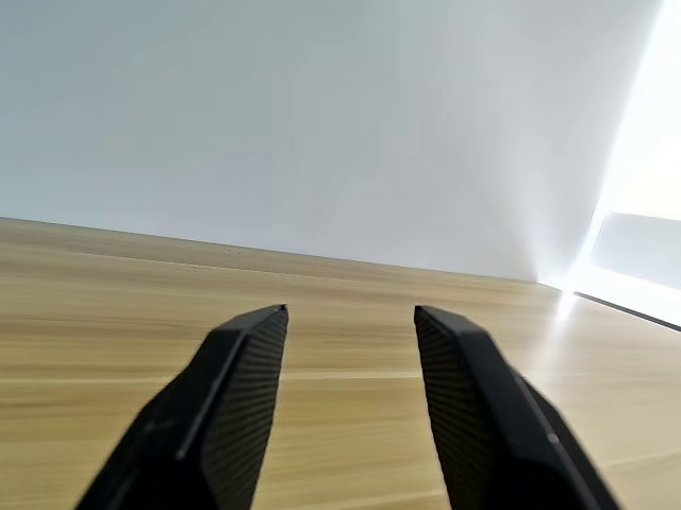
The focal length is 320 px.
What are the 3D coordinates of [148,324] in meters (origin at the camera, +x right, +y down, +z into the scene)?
(-0.194, 0.047, 0.317)

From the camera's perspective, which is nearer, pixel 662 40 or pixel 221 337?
pixel 221 337

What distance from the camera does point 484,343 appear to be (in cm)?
7.1

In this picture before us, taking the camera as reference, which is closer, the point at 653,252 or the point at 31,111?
the point at 31,111

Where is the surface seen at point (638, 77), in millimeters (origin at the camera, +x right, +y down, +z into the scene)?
(750, -512, 810)

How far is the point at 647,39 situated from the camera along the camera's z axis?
784 mm

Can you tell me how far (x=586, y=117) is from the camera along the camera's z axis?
0.803 meters

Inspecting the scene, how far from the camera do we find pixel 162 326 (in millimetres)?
318

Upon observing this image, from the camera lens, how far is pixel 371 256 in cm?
76.4

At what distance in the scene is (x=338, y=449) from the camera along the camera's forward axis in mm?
213

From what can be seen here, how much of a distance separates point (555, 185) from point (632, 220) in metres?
0.231

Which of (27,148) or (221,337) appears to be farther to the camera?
(27,148)

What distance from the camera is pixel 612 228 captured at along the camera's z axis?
89.2cm

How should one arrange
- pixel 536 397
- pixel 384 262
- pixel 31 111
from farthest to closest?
1. pixel 384 262
2. pixel 31 111
3. pixel 536 397

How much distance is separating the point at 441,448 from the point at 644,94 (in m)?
1.188

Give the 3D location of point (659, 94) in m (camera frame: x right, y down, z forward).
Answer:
(0.798, -0.466, 0.803)

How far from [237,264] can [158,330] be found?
0.259 metres

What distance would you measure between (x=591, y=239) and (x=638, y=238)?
0.354ft

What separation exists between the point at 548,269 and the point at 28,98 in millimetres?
1202

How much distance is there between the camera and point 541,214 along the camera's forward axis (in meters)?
0.857

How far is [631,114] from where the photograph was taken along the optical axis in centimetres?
83.7

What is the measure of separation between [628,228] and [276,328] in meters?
1.102

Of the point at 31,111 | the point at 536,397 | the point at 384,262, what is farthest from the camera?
the point at 384,262
